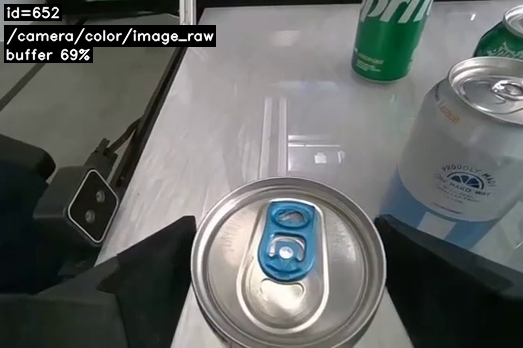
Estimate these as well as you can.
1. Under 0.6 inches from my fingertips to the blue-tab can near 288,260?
No
